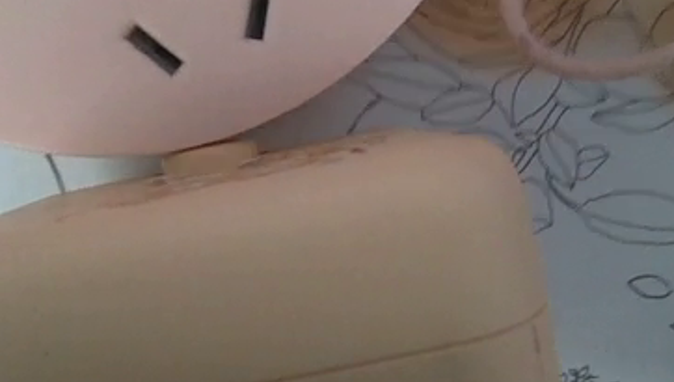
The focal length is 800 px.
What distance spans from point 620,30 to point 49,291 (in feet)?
0.316

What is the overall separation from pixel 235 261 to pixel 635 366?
90 millimetres

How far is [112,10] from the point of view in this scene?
9.0 centimetres

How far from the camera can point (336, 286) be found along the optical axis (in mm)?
67

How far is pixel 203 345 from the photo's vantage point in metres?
0.067

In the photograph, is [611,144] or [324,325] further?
[611,144]

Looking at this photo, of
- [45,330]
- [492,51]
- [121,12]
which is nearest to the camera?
[45,330]

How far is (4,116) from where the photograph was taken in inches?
3.60

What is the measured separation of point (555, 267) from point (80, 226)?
0.279ft

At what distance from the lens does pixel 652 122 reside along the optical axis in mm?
128

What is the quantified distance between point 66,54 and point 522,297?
0.057m

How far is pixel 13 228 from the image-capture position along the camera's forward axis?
0.069 meters

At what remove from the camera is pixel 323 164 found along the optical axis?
7.1cm

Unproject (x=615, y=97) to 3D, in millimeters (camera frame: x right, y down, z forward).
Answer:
(43, -14, 127)

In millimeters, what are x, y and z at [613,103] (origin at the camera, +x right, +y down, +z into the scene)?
(42, -14, 127)

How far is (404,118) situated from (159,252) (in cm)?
6.7

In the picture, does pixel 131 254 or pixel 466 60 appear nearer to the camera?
pixel 131 254

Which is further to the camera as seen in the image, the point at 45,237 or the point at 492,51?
the point at 492,51

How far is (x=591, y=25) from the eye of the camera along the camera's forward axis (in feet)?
0.412

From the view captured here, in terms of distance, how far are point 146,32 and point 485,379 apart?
0.054 metres

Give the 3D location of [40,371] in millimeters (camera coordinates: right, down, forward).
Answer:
(-25, 15, 66)

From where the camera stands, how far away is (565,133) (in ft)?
0.419

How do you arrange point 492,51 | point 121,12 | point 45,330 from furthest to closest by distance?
point 492,51 → point 121,12 → point 45,330
